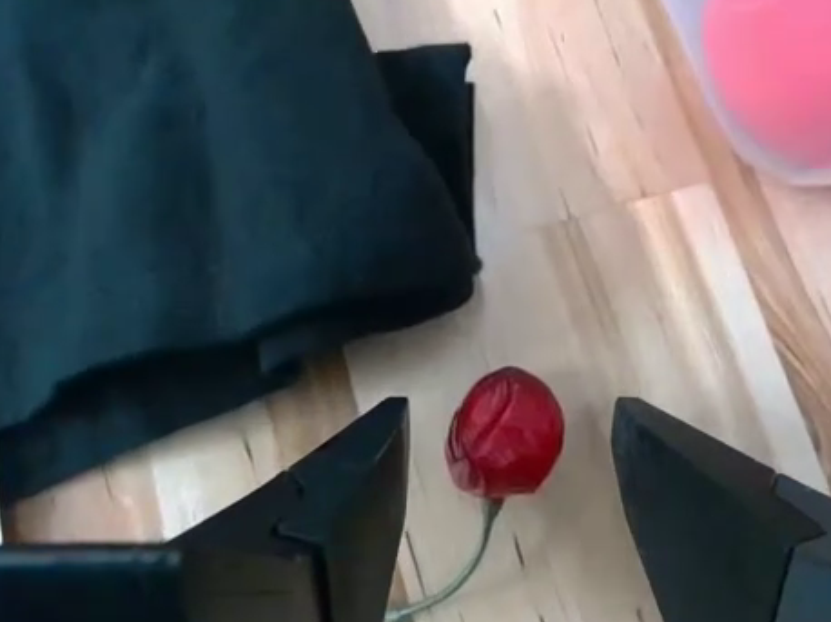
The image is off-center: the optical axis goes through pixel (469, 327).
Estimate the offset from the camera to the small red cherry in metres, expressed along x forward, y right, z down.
(0.105, 0.006, 0.019)
